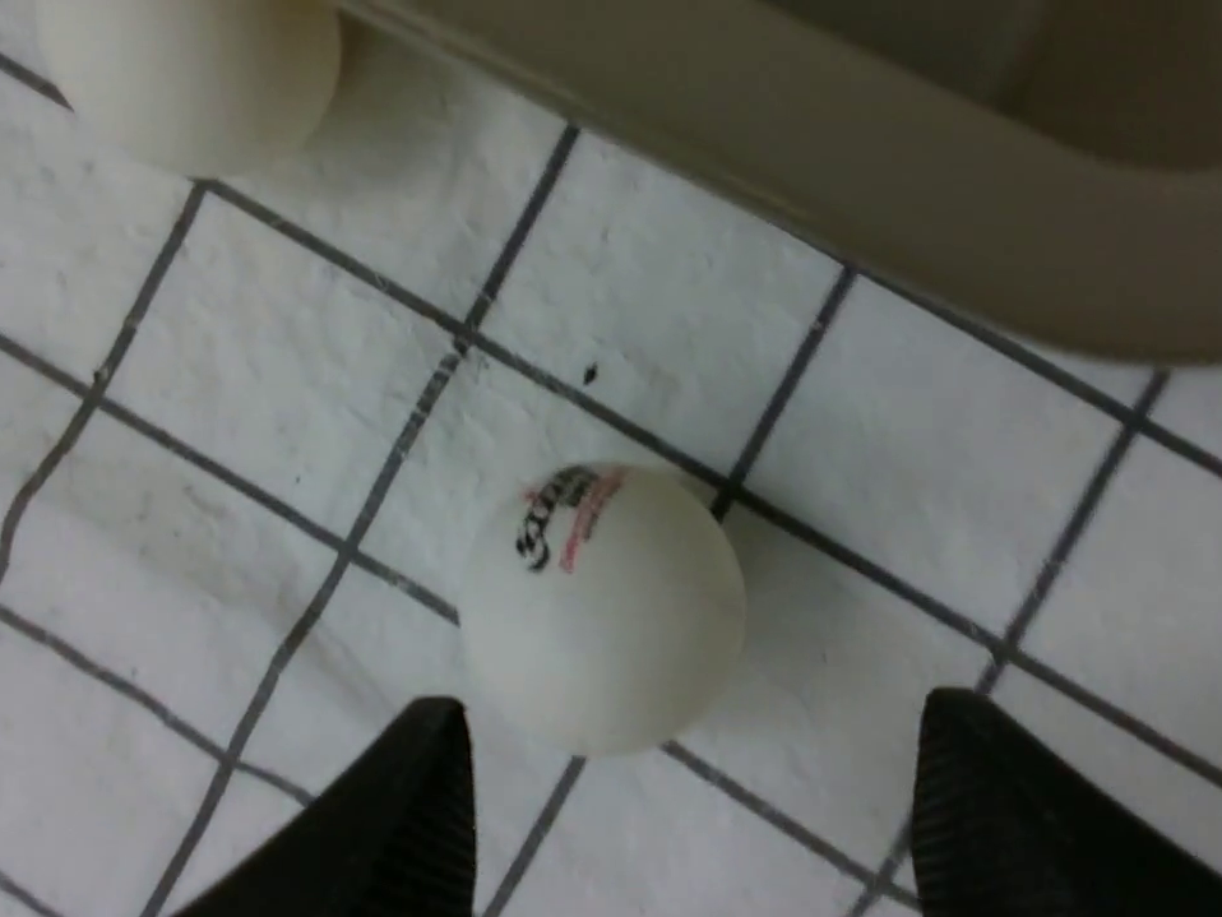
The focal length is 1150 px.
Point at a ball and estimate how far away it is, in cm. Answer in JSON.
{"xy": [601, 584], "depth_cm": 15.1}
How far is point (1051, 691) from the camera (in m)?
0.18
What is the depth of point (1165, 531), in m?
0.18
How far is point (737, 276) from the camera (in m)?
0.18
